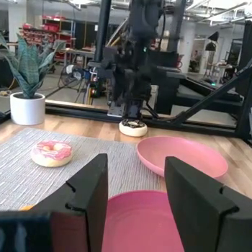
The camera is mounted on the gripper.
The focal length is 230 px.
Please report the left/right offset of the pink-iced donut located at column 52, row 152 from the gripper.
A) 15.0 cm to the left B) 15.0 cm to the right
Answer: A
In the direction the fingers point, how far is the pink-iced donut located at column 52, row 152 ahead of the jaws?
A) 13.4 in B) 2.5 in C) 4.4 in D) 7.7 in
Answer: A
